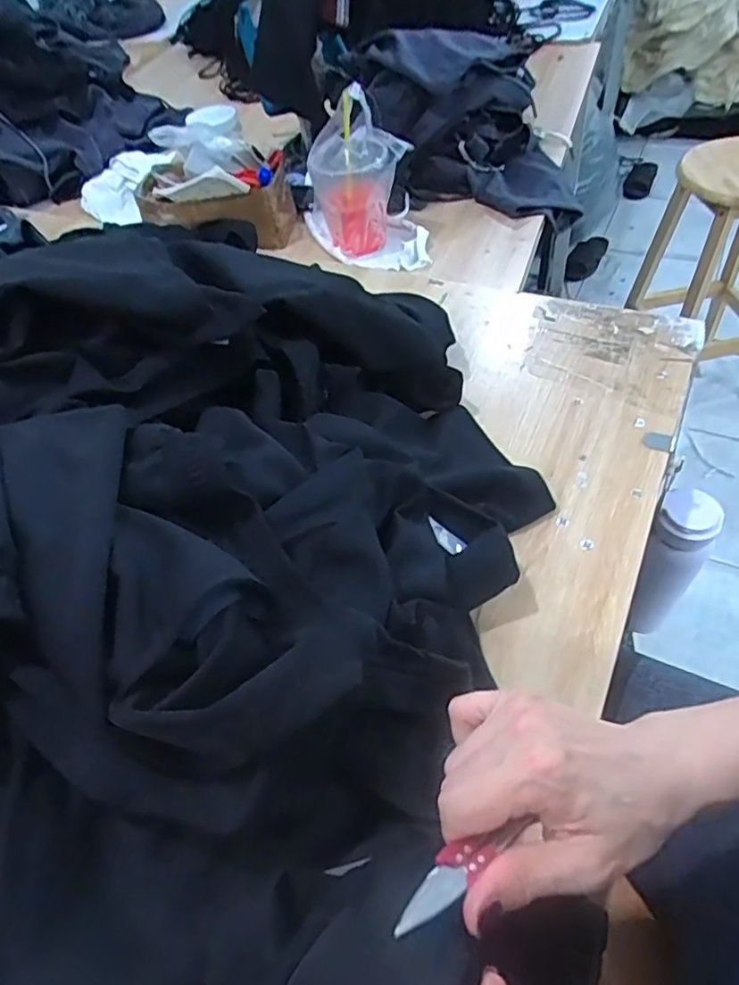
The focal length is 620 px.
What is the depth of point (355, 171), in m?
0.886
